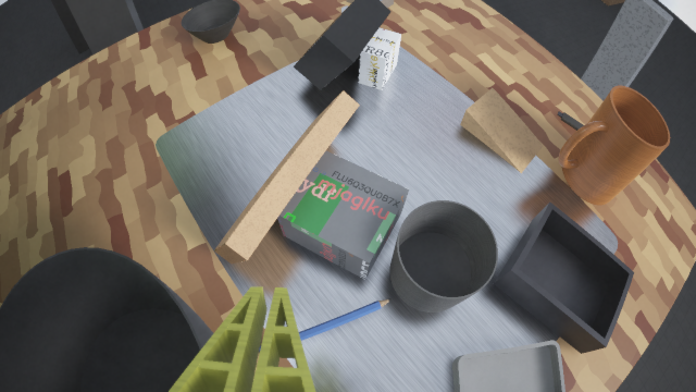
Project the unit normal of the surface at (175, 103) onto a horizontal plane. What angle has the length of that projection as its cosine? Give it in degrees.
90°
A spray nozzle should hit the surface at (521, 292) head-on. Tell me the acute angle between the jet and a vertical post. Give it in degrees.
90°
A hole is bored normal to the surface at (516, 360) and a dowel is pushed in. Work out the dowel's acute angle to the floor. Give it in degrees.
90°
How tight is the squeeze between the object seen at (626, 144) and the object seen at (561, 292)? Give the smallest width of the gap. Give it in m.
0.06 meters
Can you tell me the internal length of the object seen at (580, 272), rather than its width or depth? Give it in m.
0.11 meters
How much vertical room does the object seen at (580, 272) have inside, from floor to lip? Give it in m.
0.03 meters
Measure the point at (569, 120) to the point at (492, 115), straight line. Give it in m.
0.13 meters
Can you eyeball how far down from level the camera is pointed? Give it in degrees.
60°
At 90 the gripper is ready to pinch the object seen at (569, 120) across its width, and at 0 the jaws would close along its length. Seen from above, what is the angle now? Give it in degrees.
37°
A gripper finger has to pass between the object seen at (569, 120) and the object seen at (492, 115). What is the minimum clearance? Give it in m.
0.06 meters
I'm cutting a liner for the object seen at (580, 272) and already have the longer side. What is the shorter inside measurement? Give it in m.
0.08 meters
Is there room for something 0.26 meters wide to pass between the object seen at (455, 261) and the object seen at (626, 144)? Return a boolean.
false
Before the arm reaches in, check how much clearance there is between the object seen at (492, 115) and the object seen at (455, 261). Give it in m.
0.12 meters
